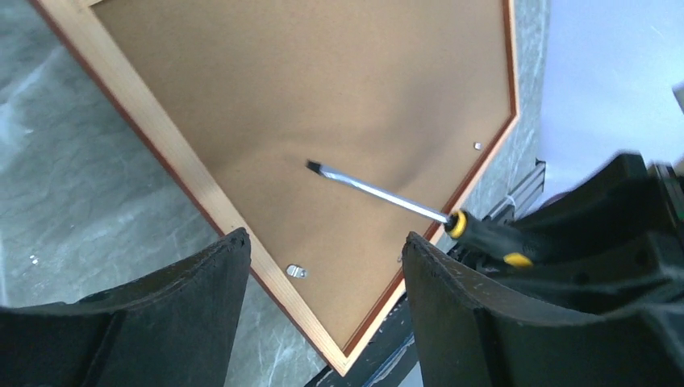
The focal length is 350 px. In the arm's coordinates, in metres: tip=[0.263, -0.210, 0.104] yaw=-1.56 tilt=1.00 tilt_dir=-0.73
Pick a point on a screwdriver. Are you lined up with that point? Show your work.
Screwdriver: pixel (511, 246)
Going straight down, the gripper lands at: (233, 204)
Offset right in the image ≈ 0.126 m
Offset up in the image ≈ -0.028 m
Image right, in the arm's axes = (cos(yaw), sin(yaw)) = (cos(-1.56), sin(-1.56)) = (0.011, -1.000)
Image up, in the arm's axes = (-sin(yaw), cos(yaw)) = (1.000, 0.011)
Move = offset right × image right + offset up × image up = 0.126 × (0.011, -1.000) + (-0.028) × (1.000, 0.011) = (-0.027, -0.126) m
Target = tip + move = (0.263, -0.210) + (-0.027, -0.126) = (0.236, -0.336) m
Length of the move = √((-0.027)² + (-0.126)²) = 0.129 m
Lined up (within 0.02 m)? 0.129 ≥ 0.02, so no
